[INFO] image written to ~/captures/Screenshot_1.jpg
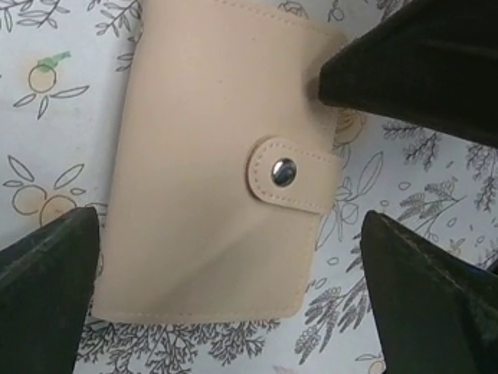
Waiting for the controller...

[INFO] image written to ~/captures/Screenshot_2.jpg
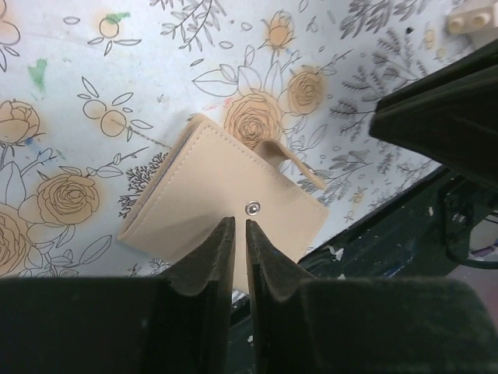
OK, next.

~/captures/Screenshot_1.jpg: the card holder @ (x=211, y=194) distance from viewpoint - 17.9 cm
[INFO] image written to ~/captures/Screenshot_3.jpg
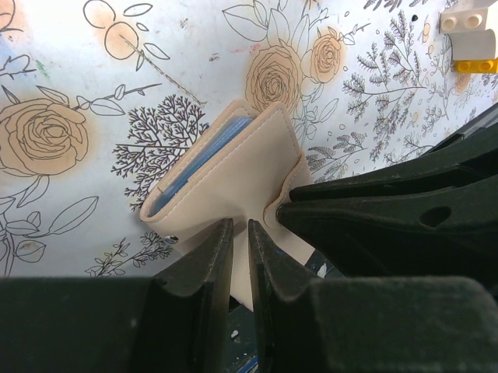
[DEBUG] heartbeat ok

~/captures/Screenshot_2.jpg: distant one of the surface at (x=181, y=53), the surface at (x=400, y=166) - The surface at (x=400, y=166)
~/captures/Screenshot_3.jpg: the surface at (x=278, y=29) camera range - 14.7 cm
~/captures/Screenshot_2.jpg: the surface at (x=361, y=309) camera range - 3.2 cm
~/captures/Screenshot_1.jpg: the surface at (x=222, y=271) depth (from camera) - 18.5 cm
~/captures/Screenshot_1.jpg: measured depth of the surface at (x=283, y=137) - 18.7 cm
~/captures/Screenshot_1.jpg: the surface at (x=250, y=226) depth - 18.7 cm
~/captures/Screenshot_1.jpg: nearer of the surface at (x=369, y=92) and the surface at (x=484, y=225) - The surface at (x=369, y=92)
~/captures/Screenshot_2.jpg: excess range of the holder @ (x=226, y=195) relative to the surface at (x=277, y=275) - 8.0 cm
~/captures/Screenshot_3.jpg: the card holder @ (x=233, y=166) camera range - 13.8 cm
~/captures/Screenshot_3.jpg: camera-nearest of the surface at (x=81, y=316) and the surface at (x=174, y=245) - The surface at (x=81, y=316)
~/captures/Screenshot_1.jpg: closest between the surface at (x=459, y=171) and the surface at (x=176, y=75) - The surface at (x=176, y=75)
